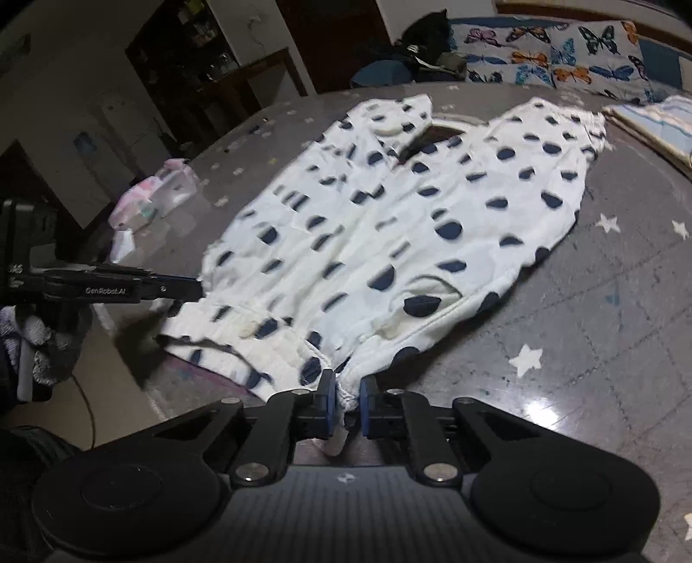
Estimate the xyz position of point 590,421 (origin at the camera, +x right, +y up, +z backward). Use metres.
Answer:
(0.139, -0.068, -0.133)

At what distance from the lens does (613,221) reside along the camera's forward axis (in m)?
0.203

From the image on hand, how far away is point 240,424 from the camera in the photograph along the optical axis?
0.080 m

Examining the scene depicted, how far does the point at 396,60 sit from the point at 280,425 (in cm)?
174.5

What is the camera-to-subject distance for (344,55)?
6.479 ft

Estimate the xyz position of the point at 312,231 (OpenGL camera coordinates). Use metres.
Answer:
(-0.030, 0.064, -0.295)

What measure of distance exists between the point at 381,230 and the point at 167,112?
5019 mm

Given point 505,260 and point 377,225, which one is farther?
point 377,225

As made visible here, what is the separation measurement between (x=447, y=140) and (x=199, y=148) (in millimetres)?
4167

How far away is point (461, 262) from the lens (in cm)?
21.2

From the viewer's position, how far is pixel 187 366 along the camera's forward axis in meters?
0.249

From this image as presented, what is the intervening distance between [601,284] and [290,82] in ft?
9.874

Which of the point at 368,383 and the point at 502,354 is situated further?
the point at 502,354

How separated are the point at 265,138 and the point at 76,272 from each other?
20.19 inches

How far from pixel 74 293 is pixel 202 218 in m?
0.287

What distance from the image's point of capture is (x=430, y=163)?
312 millimetres

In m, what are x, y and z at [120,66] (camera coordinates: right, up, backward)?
(-3.165, 3.302, -2.782)

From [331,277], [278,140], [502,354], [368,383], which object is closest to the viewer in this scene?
[368,383]

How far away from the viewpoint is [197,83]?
121.07 inches

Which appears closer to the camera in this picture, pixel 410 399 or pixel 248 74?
pixel 410 399

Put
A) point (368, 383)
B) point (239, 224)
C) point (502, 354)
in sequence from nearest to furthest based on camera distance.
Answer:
point (368, 383) → point (502, 354) → point (239, 224)

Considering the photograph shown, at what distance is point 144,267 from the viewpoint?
42.5 cm

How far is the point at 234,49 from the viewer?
7.362 feet
